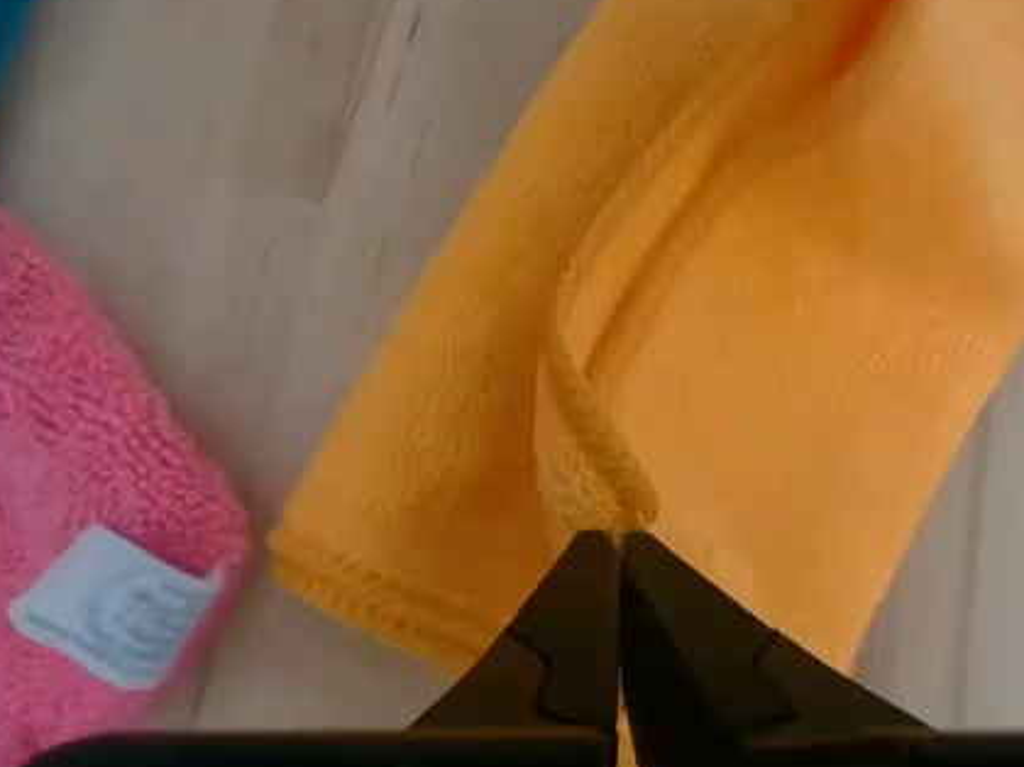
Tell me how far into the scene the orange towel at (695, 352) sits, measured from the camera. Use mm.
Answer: 166 millimetres
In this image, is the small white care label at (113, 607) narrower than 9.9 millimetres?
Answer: No
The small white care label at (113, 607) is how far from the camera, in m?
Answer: 0.12 metres
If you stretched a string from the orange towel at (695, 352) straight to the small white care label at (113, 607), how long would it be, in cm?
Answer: 12 centimetres
